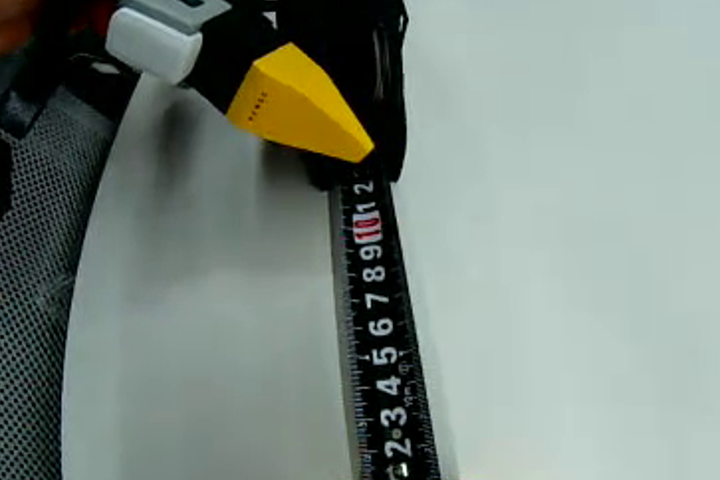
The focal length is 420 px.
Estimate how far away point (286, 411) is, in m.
0.14
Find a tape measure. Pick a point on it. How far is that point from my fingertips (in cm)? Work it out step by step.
Where the fingertips would meet: pixel (422, 468), depth ≈ 12.5 cm
Tape measure: pixel (399, 477), depth ≈ 10.8 cm
Ahead = object depth - fingertip depth = 10.8 - 12.5 = -1.7 cm
Right of the fingertips ≈ -0.7 cm
Down from the fingertips ≈ -0.6 cm
Distance = √(ahead² + right² + down²) = √((-1.7)² + (-0.7)² + (-0.6)²) = 1.9 cm
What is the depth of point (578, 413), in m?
0.14
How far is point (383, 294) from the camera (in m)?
0.13
